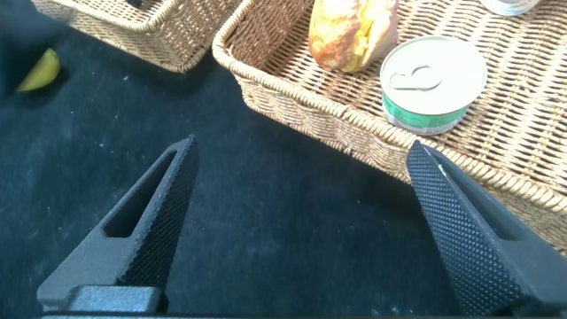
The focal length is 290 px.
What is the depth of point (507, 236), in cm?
7.3
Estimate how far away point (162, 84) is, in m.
0.335
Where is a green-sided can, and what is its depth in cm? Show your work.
Position in the image: (434, 71)
Edge pixels: (430, 36), (439, 133)
Apparent span = √((439 - 430)² + (133 - 36)²) = 97 px
True span ≈ 7.0 cm
Depth = focal length × true span / apparent span = 290 × 7.0 / 97 = 20.9 cm
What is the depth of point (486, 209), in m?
0.079
